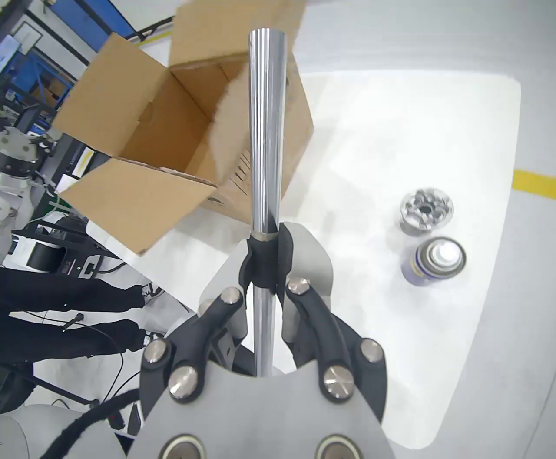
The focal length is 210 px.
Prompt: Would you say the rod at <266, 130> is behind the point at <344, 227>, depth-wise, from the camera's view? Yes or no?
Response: no

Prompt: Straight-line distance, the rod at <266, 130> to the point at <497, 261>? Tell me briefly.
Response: About 14.1 inches apart.

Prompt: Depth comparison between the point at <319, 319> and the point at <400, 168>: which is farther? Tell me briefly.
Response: The farther one is the point at <400, 168>.

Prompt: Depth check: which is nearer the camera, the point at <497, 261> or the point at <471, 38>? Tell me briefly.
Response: The point at <497, 261>.

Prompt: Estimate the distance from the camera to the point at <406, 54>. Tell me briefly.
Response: Roughly 45.7 inches.

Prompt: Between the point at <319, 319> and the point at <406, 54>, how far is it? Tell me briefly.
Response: ~68.6 inches

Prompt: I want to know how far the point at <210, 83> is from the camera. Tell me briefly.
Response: Depth: 16.5 inches.

